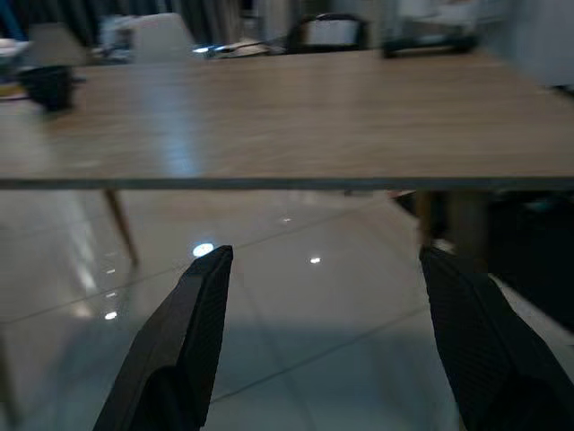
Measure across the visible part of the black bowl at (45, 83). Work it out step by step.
Real size ≈ 8.5 cm
Edges: (44, 68), (49, 110)
Apparent size = sqrt((49 - 44)^2 + (110 - 68)^2) = 42 px
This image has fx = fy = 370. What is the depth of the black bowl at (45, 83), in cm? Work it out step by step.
Distance from the camera = focal length * real size / apparent size = 370 * 8.5 / 42 = 74.9 cm
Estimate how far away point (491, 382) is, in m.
0.071
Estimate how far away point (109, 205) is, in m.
1.115
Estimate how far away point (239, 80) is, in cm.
82.1
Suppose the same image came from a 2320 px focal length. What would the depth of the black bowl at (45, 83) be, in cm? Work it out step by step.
Distance from the camera = focal length * real size / apparent size = 2320 * 8.5 / 42 = 469.5 cm
